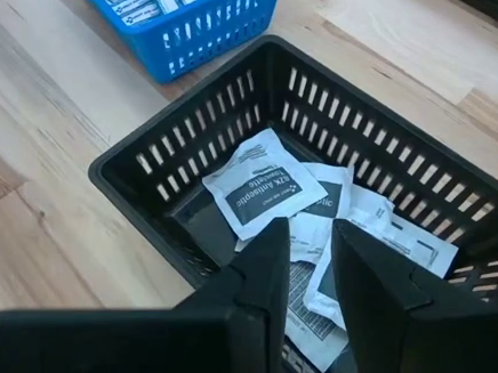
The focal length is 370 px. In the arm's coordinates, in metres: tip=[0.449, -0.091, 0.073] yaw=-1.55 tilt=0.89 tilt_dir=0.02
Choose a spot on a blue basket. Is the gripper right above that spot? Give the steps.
Blue basket: pixel (192, 34)
Going straight down, the gripper lands at: (297, 287)
Offset right in the image: about -0.058 m
Offset up in the image: about 0.136 m
Image right, in the arm's axes = (cos(yaw), sin(yaw)) = (cos(-1.55), sin(-1.55)) = (0.021, -1.000)
Image up, in the arm's axes = (-sin(yaw), cos(yaw)) = (1.000, 0.021)
Move = offset right * image right + offset up * image up = -0.058 * (0.021, -1.000) + 0.136 * (1.000, 0.021) = (0.135, 0.061) m
Target = tip + move = (0.449, -0.091) + (0.135, 0.061) = (0.584, -0.030) m
Length of the move = sqrt(0.135^2 + 0.061^2) = 0.148 m
Lined up (within 0.02 m)? 0.148 >= 0.02, so no
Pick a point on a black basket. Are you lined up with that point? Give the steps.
Black basket: pixel (273, 89)
Going straight down, the gripper lands at: (297, 287)
Offset right in the image: about -0.012 m
Offset up in the image: about 0.101 m
Image right, in the arm's axes = (cos(yaw), sin(yaw)) = (cos(-1.55), sin(-1.55)) = (0.021, -1.000)
Image up, in the arm's axes = (-sin(yaw), cos(yaw)) = (1.000, 0.021)
Move = offset right * image right + offset up * image up = -0.012 * (0.021, -1.000) + 0.101 * (1.000, 0.021) = (0.101, 0.014) m
Target = tip + move = (0.449, -0.091) + (0.101, 0.014) = (0.550, -0.077) m
Length of the move = sqrt(0.101^2 + 0.014^2) = 0.102 m
Lined up (within 0.02 m)? 0.102 >= 0.02, so no
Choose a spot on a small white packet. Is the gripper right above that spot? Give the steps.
Small white packet: pixel (312, 224)
Going straight down, the gripper lands at: (297, 287)
Offset right in the image: about 0.008 m
Offset up in the image: about 0.030 m
Image right, in the arm's axes = (cos(yaw), sin(yaw)) = (cos(-1.55), sin(-1.55)) = (0.021, -1.000)
Image up, in the arm's axes = (-sin(yaw), cos(yaw)) = (1.000, 0.021)
Move = offset right * image right + offset up * image up = 0.008 * (0.021, -1.000) + 0.030 * (1.000, 0.021) = (0.030, -0.007) m
Target = tip + move = (0.449, -0.091) + (0.030, -0.007) = (0.479, -0.098) m
Length of the move = sqrt(0.030^2 + (-0.007)^2) = 0.031 m
Lined up (within 0.02 m)? 0.031 >= 0.02, so no
